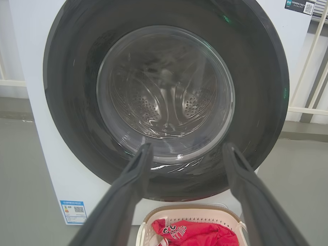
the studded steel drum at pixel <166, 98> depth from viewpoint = 0.446 meters
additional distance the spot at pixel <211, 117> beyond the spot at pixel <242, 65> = 0.097 meters
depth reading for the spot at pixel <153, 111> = 0.467 meters
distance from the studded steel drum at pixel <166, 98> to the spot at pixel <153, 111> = 0.051 meters
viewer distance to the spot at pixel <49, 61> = 0.346 meters
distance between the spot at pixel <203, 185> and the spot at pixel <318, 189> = 0.764 meters
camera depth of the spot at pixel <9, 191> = 0.741 meters
